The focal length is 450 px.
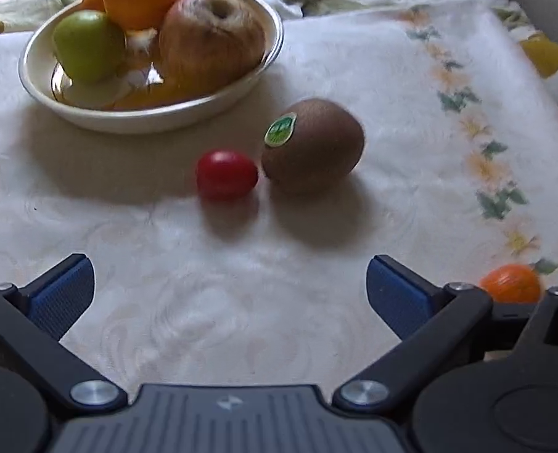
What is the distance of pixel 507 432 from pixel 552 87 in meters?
0.575

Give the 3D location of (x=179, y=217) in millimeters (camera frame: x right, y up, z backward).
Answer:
(-54, 5, -245)

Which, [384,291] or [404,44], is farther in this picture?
[404,44]

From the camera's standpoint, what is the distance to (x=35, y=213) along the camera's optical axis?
23.9 centimetres

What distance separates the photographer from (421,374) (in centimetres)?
6.8

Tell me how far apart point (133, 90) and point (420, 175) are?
202mm

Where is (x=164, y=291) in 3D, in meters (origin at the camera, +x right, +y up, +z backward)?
(-0.055, -0.033, -0.218)

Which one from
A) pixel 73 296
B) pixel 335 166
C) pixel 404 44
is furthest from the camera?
pixel 404 44

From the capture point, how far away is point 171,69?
26.9cm

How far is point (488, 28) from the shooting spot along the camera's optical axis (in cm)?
36.8

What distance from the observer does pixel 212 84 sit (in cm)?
26.9

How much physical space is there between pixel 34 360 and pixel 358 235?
7.79 inches

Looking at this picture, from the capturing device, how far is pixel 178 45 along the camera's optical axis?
0.255m

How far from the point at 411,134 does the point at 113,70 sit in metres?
0.211

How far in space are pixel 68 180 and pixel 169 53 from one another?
100 mm

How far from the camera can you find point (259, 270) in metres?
0.229

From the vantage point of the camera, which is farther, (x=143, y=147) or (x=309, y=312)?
(x=143, y=147)

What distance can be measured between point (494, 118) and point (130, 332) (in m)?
0.279

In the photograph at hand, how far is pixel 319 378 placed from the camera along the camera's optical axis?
19.6 centimetres

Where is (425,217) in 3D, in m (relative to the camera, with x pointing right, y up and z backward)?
(0.083, 0.003, -0.252)

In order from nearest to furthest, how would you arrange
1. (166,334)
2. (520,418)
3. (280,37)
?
(520,418), (166,334), (280,37)

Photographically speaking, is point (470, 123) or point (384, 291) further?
point (470, 123)

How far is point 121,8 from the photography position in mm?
266
